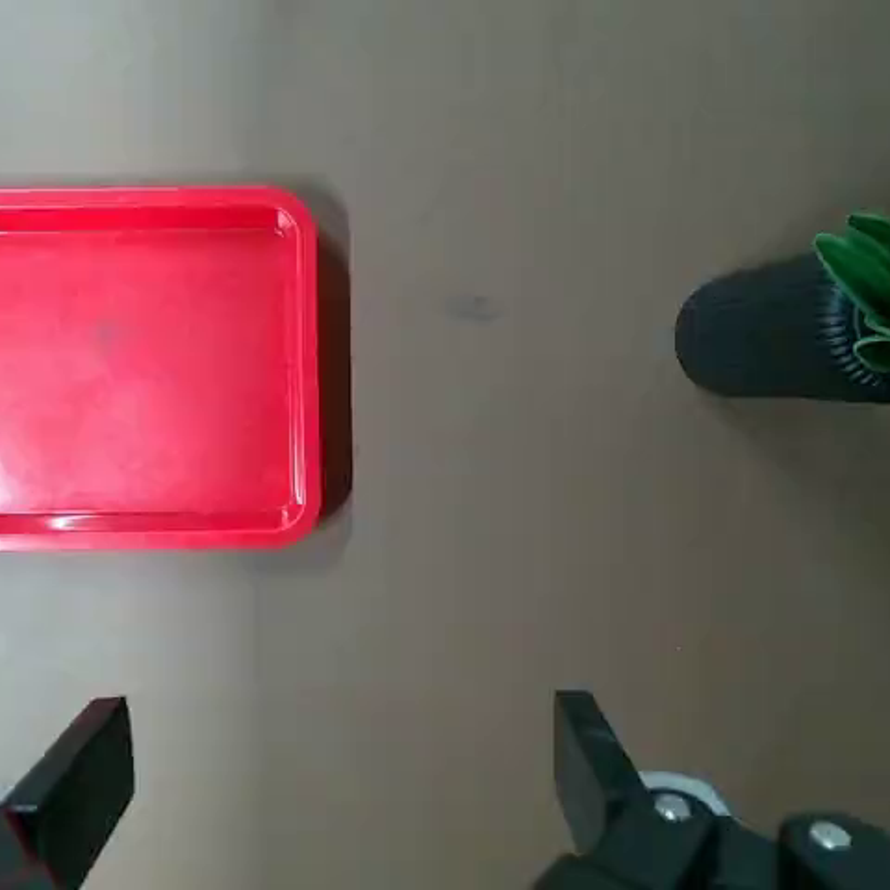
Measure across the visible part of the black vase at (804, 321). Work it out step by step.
Actual size ≈ 8.4 cm
Edge pixels: (801, 397), (808, 255)
Size in the image = √((808 - 801)² + (397 - 255)²) = 142 px
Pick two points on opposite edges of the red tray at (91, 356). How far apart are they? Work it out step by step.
Actual size ≈ 26.2 cm
Edge pixels: (86, 189), (90, 547)
Size in the image = √((90 - 86)² + (547 - 189)²) = 358 px
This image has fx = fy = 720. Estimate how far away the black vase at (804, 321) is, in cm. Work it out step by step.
Distance from the camera = focal length · actual size / size in the image = 720 · 8.4 / 142 = 42.6 cm
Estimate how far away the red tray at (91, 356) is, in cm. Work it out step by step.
Distance from the camera = focal length · actual size / size in the image = 720 · 26.2 / 358 = 52.7 cm
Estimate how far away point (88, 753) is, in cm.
11.9
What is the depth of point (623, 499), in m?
0.575
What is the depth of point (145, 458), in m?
0.562
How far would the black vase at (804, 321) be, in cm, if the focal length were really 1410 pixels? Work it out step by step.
Distance from the camera = focal length · actual size / size in the image = 1410 · 8.4 / 142 = 83.4 cm
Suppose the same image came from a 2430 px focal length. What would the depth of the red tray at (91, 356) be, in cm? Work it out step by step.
Distance from the camera = focal length · actual size / size in the image = 2430 · 26.2 / 358 = 177.8 cm
